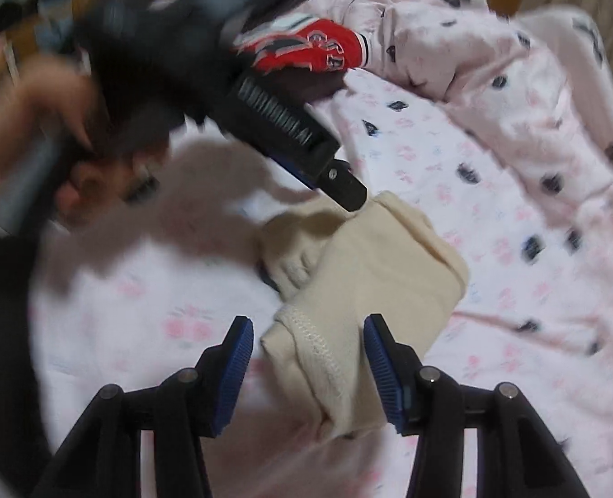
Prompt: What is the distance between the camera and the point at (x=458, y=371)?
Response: Approx. 16.5 centimeters.

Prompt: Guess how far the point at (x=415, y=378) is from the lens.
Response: Approx. 7.6 centimeters.

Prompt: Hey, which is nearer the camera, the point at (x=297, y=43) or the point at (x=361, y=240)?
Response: The point at (x=361, y=240).

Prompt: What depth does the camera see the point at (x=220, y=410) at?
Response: Approx. 6.9 centimeters.

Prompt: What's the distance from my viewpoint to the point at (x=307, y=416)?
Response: Approx. 12.2 centimeters.

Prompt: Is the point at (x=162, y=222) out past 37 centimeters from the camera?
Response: No.

